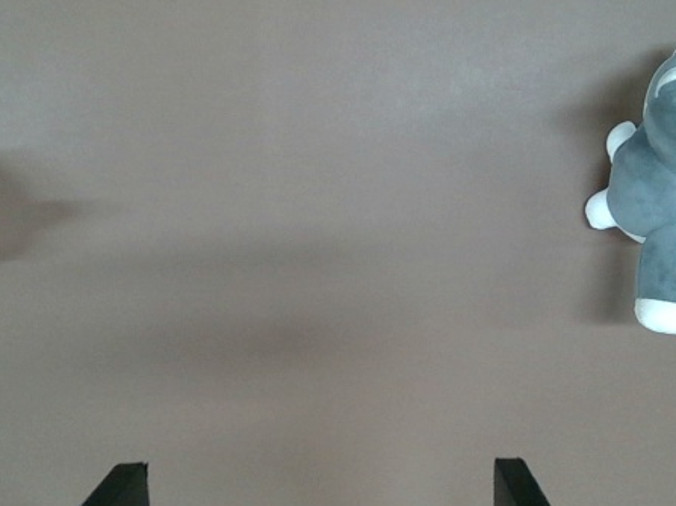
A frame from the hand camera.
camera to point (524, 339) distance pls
Around 64 cm
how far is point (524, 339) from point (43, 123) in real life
Around 57 cm
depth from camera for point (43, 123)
Around 63 cm
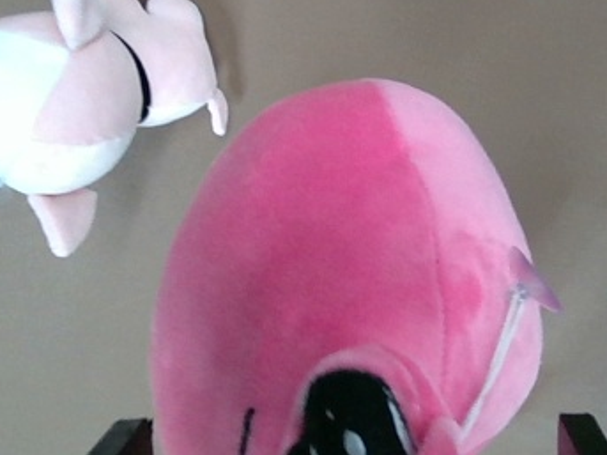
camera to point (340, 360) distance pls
Around 18 cm
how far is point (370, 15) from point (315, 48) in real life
Around 5 cm
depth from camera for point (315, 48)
Around 53 cm
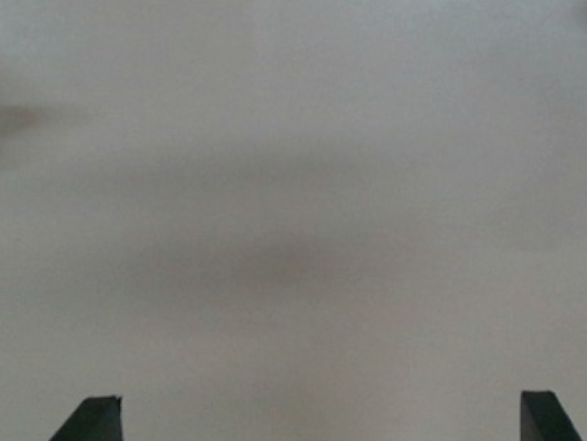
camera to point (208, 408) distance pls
Around 73 cm
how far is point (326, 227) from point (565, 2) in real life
Around 31 cm
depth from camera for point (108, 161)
Around 67 cm
